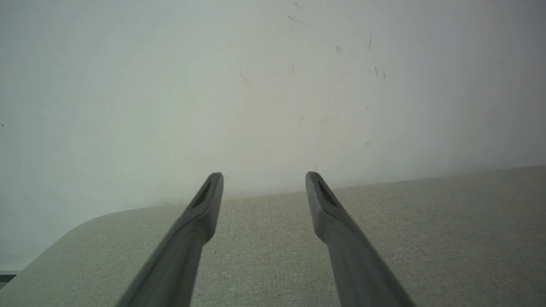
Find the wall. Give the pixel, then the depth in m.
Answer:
[256, 85], 0.451 m

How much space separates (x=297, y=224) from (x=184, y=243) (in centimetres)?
26.5

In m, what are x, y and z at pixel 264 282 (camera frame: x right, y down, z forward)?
(-0.007, 0.146, 0.225)

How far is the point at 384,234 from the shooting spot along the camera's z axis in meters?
0.266

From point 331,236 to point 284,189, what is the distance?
1.618 feet

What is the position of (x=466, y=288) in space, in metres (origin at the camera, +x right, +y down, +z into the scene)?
(0.187, 0.134, 0.187)

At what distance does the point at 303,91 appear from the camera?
1.501 ft

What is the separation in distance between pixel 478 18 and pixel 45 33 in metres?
0.893

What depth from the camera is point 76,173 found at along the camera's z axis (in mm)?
531

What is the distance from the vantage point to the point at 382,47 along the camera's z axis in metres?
0.423

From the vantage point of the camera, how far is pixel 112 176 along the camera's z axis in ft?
1.762

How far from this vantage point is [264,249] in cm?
27.0

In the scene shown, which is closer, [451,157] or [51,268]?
[51,268]

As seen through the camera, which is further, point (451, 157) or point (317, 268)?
point (451, 157)

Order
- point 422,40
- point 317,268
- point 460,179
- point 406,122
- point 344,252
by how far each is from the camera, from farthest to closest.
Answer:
point 406,122 > point 422,40 > point 460,179 > point 317,268 > point 344,252

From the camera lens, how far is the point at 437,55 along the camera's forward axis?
429 mm

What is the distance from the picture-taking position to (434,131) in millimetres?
496

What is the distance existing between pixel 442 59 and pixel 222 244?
0.563m
